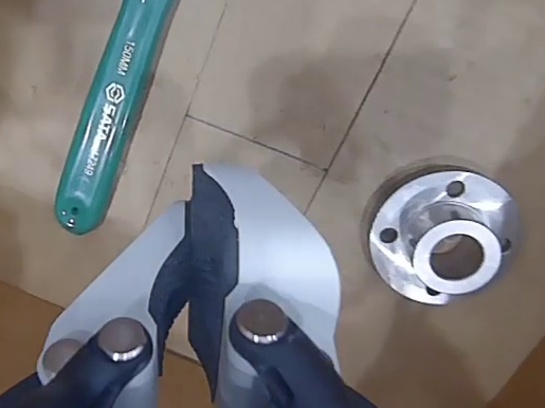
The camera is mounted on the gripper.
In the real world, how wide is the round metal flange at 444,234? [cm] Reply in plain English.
The width of the round metal flange at 444,234 is 4.8 cm.

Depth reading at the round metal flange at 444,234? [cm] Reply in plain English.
The round metal flange at 444,234 is at a depth of 17.9 cm.

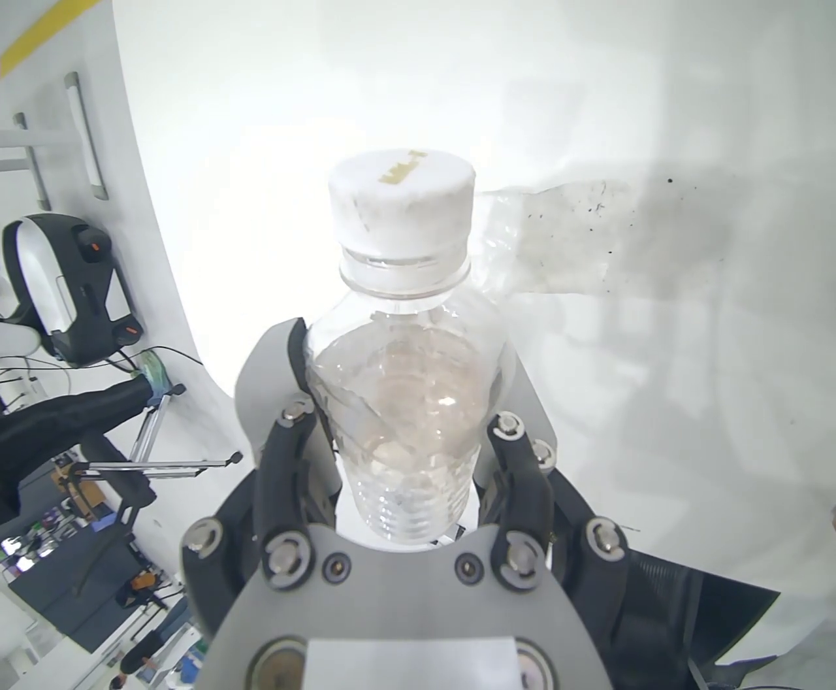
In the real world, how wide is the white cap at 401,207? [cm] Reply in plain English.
The width of the white cap at 401,207 is 3.6 cm.

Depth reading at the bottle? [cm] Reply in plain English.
The bottle is at a depth of 8.8 cm.

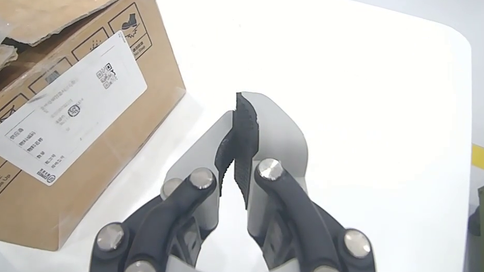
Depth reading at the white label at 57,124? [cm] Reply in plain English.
The white label at 57,124 is at a depth of 19.9 cm.

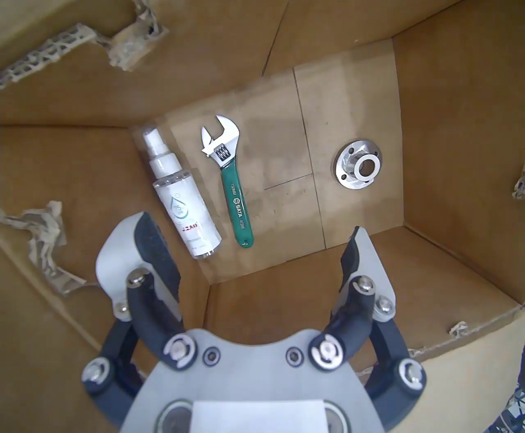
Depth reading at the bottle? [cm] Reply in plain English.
The bottle is at a depth of 19.2 cm.

